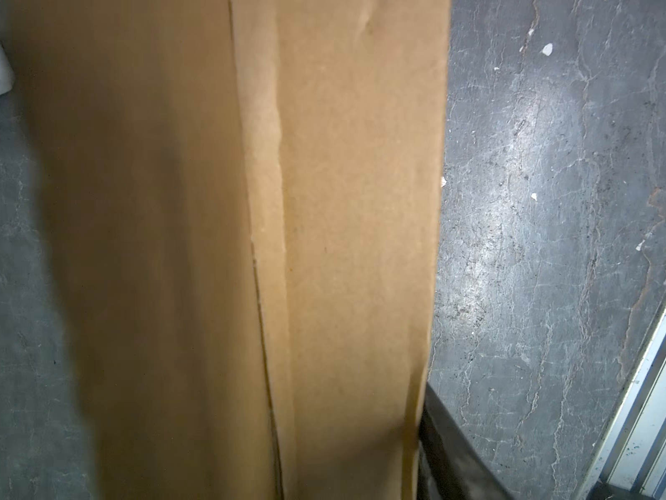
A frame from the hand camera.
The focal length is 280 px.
| depth offset the spot at pixel <460, 381> relative to the spot at pixel <405, 383> | 6.6 in |
| camera-to-spot at pixel <556, 300> distance | 8.8 in |
| nearer the camera, the spot at pixel <32, 152> or the spot at pixel <621, 229> | the spot at pixel <621, 229> |
| the spot at pixel <664, 471> depth | 9.5 in |
| the spot at pixel <42, 240> z distance from camera | 10.3 in |
| measured distance the spot at pixel <621, 229> to the spot at pixel <664, 471> | 8.3 in |
| 3D dist the spot at pixel <32, 152> to the spot at pixel <405, 383> | 13.4 in |
